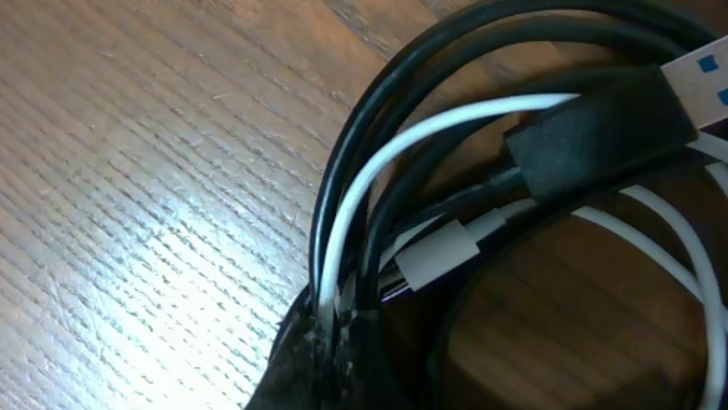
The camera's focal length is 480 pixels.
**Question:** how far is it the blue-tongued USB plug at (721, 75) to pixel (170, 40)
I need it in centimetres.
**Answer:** Roughly 11 cm.

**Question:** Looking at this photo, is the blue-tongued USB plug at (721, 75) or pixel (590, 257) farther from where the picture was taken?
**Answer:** pixel (590, 257)

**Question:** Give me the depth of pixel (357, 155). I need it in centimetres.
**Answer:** 10 cm from the camera.

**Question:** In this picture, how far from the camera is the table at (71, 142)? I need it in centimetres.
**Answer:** Around 11 cm.

